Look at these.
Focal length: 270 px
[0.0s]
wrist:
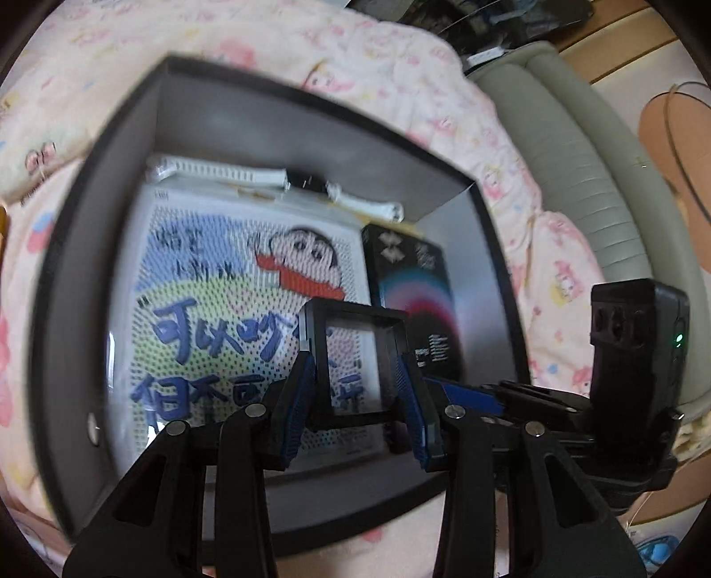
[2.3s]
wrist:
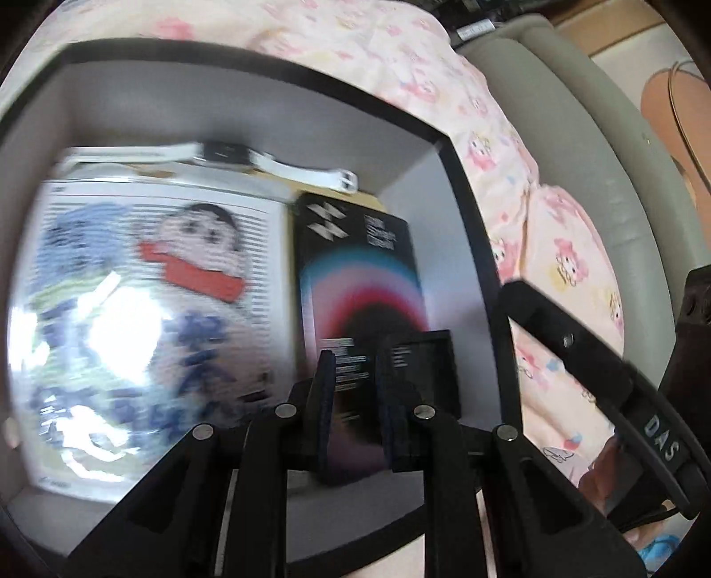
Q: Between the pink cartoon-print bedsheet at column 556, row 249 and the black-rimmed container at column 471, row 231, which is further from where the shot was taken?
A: The pink cartoon-print bedsheet.
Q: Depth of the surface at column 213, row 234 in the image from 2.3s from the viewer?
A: 130 mm.
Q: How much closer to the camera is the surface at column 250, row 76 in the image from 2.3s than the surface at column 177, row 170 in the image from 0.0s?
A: 32 mm.
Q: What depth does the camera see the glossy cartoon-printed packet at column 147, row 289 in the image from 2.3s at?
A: 104 mm.
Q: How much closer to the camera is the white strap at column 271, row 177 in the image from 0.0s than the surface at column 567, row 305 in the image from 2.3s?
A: 111 mm.
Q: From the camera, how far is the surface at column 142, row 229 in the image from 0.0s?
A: 118 mm.
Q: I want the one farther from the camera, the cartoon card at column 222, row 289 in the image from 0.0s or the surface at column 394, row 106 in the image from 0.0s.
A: The surface at column 394, row 106 in the image from 0.0s.
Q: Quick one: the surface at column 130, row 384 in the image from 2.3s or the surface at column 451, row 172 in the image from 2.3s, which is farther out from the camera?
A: The surface at column 451, row 172 in the image from 2.3s.
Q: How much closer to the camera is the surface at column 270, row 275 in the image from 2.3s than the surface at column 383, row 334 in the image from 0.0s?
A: 29 mm.
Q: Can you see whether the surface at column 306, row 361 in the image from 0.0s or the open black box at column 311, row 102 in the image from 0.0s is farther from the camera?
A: The open black box at column 311, row 102 in the image from 0.0s.
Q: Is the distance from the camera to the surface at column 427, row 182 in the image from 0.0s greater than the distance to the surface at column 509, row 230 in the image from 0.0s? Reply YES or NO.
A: NO.
